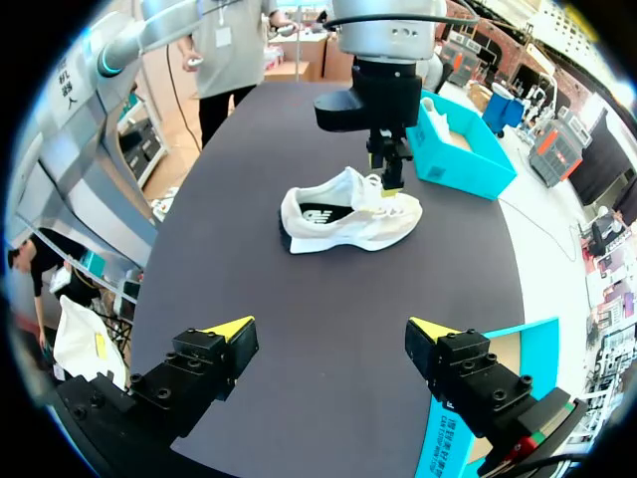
### Tapping the white sneaker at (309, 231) on its left side as the camera sees it: will that move the white sneaker away from the shoebox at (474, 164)? Answer in JSON.
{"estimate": "no"}

### When the white sneaker is spotted after the shoebox during a straight side-to-side glance across the photo, toward which side, left or right, is the glance moving? Answer in JSON.
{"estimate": "left"}

